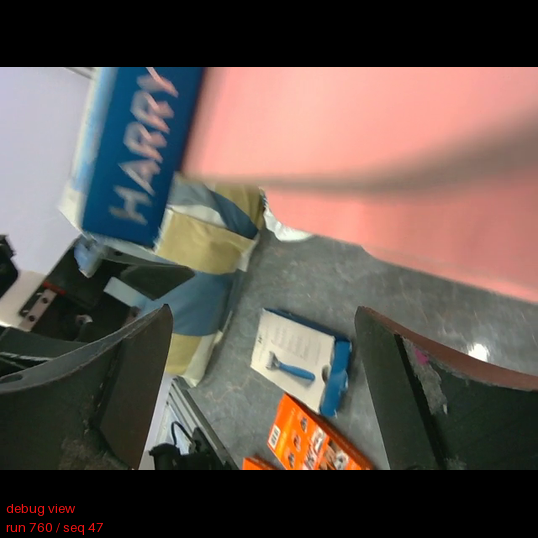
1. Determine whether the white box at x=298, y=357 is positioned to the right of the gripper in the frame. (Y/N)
Y
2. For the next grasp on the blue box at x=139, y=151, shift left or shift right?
left
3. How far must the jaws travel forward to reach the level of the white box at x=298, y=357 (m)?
0.156 m
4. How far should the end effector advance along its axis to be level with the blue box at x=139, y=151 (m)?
0.033 m
